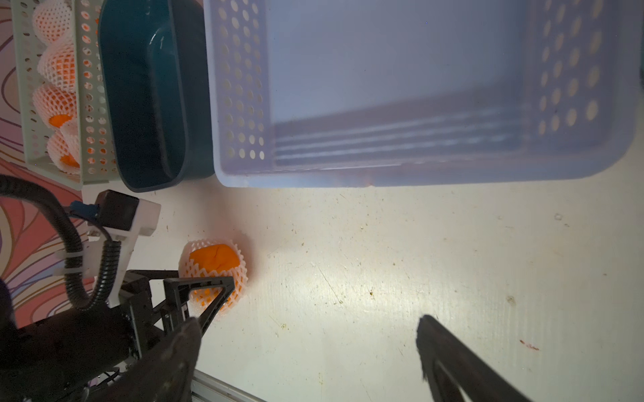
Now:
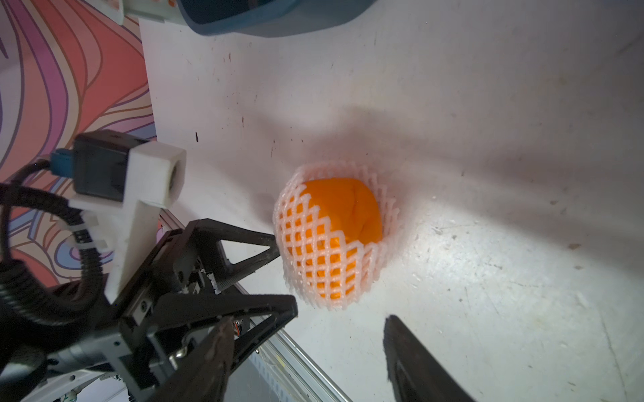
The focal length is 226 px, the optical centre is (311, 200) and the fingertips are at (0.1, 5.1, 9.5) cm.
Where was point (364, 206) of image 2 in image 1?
[221, 255]
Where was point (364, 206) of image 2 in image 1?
[221, 255]
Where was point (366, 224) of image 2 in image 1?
[222, 263]
